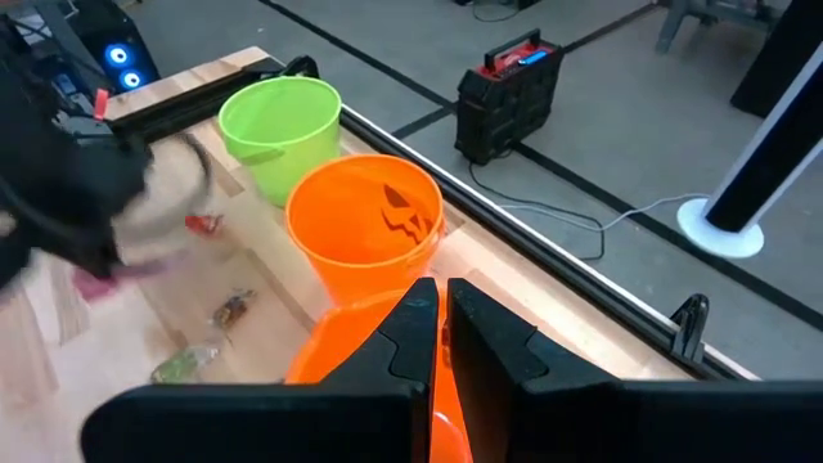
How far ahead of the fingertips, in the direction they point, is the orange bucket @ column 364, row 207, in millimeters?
358 millimeters.
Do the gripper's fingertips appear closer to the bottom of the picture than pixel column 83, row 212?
Yes.
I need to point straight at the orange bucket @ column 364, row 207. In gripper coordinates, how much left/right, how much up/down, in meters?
0.061 meters left, 0.086 meters down.
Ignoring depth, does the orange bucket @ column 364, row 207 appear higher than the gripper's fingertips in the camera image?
Yes.
